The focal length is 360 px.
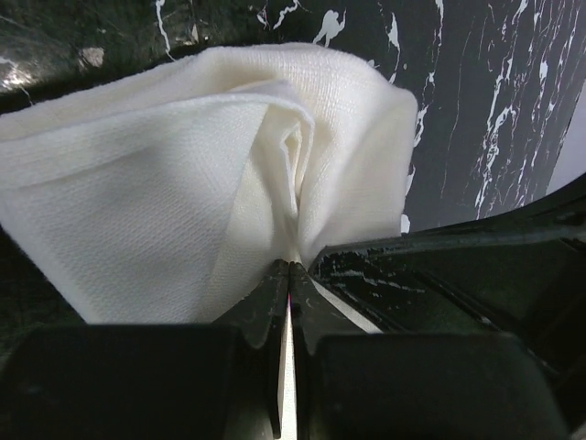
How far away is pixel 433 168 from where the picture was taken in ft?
0.753

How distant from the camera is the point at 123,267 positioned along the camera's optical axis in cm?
9.5

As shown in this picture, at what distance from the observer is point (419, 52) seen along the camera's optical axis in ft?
0.572

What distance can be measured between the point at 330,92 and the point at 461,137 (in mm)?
166

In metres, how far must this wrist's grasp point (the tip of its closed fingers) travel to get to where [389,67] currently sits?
0.102

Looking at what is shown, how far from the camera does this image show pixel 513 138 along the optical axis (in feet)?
1.058

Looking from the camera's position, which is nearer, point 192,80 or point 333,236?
point 192,80

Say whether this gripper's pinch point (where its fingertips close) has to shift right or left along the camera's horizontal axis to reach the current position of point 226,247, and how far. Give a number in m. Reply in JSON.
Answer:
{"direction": "left", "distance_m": 0.020}

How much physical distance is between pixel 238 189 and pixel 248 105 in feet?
0.084

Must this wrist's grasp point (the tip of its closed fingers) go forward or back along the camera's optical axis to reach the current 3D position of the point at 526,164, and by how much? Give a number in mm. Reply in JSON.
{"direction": "forward", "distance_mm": 235}

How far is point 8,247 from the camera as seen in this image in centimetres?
8.5

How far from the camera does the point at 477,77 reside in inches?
8.98

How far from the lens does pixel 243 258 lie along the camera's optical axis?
12.3 cm

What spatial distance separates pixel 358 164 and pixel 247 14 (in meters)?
0.063

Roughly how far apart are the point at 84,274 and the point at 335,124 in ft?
0.288

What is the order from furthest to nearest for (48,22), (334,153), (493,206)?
(493,206)
(334,153)
(48,22)

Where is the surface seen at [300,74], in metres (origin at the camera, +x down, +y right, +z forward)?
(-0.045, 0.002, 0.109)

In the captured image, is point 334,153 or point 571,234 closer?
point 571,234

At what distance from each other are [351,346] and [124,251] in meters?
0.075

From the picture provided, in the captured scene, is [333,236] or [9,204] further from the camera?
[333,236]

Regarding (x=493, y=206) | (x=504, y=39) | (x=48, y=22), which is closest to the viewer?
(x=48, y=22)

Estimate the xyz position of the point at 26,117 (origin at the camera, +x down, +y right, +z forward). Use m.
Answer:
(-0.023, -0.058, 0.077)

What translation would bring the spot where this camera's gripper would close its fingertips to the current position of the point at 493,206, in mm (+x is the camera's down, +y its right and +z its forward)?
(-36, 200, 204)

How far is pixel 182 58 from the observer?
0.098 metres

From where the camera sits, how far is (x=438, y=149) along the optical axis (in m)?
0.225

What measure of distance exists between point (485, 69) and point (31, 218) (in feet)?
0.852

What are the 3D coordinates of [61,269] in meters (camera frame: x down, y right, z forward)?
(0.011, -0.058, 0.088)
